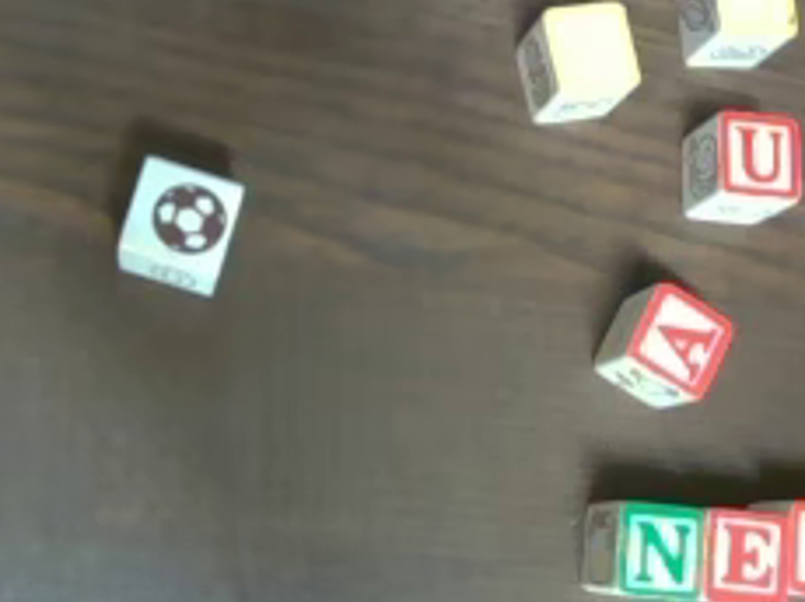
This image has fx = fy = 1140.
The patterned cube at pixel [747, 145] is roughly 4cm across.
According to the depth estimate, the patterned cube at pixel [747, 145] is 39cm from the camera.
